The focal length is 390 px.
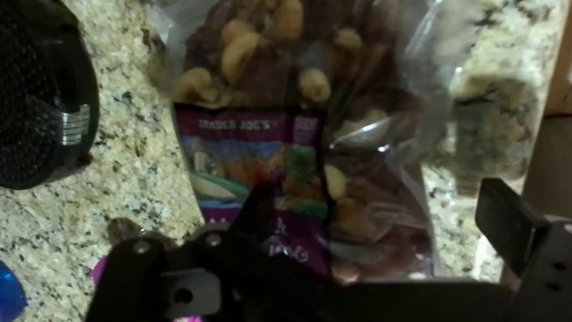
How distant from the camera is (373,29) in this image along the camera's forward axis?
5.74 inches

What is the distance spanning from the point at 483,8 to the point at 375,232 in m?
0.10

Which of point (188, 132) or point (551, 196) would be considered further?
point (551, 196)

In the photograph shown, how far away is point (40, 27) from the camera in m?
0.22

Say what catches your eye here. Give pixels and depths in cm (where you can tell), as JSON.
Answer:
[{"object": "purple label", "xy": [246, 142], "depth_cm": 15.9}, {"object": "clear plastic bag", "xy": [374, 129]}]

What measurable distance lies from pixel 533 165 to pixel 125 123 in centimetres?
71.8

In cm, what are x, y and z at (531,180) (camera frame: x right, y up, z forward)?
(41.9, -3.3, 64.9)

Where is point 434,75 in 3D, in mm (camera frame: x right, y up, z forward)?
(62, 36, 160)

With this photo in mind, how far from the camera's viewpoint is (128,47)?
0.23 m

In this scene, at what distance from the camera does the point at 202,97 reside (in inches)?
6.47

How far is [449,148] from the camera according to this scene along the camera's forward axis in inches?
6.78

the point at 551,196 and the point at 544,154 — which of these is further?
the point at 544,154

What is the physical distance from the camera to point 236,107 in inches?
6.24

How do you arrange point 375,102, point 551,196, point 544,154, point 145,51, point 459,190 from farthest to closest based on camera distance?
point 544,154, point 551,196, point 145,51, point 459,190, point 375,102

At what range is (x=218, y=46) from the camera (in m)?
0.17

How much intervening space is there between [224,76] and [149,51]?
0.09 meters

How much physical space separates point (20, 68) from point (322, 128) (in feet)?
0.61

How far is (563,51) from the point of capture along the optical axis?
0.86m
